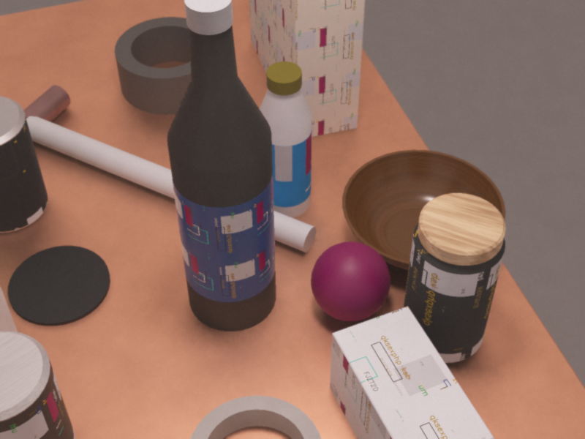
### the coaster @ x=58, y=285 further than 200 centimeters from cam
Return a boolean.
False

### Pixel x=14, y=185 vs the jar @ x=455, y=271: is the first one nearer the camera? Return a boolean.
False

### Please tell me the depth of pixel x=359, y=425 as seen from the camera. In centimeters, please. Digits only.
68.4

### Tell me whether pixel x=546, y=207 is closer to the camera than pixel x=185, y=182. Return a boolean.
False

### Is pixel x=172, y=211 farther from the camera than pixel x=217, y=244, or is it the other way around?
pixel x=172, y=211

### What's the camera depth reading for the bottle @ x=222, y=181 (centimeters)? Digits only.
64.4

